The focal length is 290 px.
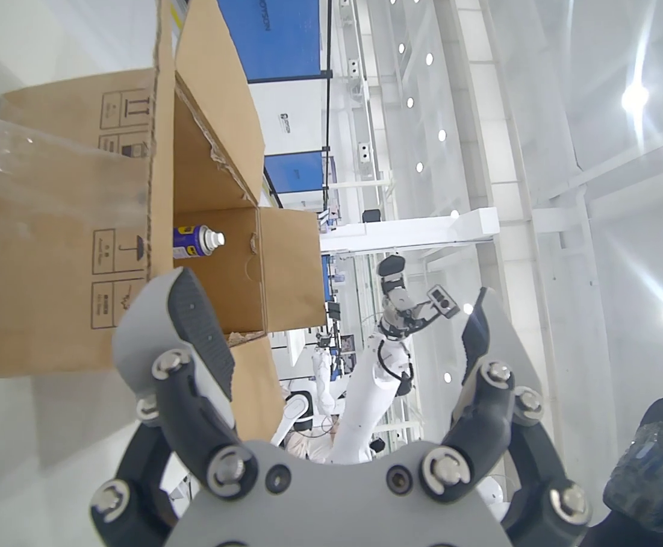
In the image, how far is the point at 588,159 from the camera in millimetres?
3618

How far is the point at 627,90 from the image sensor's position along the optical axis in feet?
9.672

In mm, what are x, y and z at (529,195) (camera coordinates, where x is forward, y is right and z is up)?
(4617, 3279, 1300)

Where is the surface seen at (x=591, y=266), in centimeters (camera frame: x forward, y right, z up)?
(380.8, 366.6, 9.8)

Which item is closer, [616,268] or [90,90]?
[90,90]

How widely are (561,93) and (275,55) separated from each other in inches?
159.61

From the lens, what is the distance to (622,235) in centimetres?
335.0

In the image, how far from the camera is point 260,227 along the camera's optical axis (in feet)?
1.695

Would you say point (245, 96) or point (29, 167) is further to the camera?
point (245, 96)

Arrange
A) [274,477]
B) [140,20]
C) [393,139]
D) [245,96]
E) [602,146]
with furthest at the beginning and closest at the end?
[393,139] > [602,146] > [140,20] > [245,96] > [274,477]

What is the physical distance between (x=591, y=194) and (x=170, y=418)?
5257 mm

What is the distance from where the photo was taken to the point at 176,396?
0.233 ft

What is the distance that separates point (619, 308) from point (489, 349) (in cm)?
504.3

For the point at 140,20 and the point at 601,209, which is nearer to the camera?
the point at 140,20

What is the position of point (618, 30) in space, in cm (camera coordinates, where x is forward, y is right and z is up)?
(285.5, 336.7, 287.9)

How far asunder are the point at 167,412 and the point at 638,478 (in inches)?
24.13

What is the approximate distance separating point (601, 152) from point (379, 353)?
4.753 metres

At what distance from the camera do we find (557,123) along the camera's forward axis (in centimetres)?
396.4

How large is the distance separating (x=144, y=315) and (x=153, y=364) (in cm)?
1.6

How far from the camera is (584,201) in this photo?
150.65 inches

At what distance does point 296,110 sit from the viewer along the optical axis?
319.2 cm

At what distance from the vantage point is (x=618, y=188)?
3.338 metres

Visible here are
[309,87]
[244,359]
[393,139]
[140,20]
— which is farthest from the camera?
[393,139]
